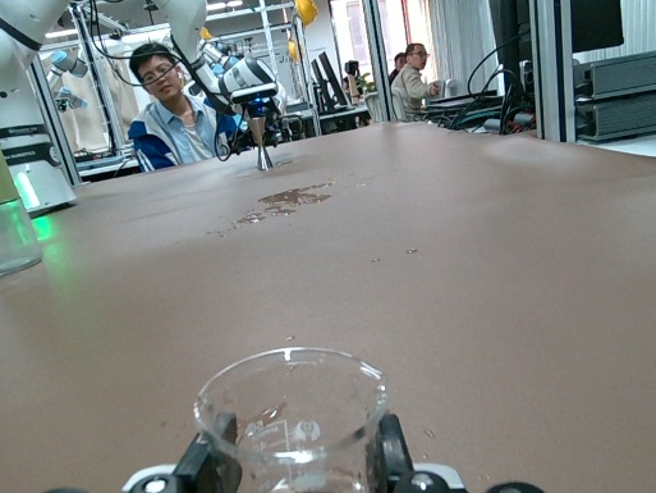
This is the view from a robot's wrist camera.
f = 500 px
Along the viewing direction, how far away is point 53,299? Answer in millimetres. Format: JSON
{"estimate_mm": 476}
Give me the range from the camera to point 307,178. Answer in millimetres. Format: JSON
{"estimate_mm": 899}
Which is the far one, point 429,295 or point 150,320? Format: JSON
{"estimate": "point 150,320"}
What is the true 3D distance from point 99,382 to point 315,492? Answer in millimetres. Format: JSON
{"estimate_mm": 216}
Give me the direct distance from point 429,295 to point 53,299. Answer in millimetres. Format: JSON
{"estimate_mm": 364}
